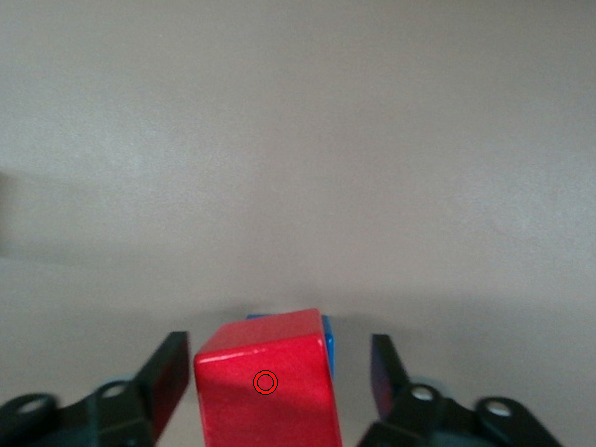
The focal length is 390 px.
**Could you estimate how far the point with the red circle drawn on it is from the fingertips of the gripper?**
It measures 1 inch.

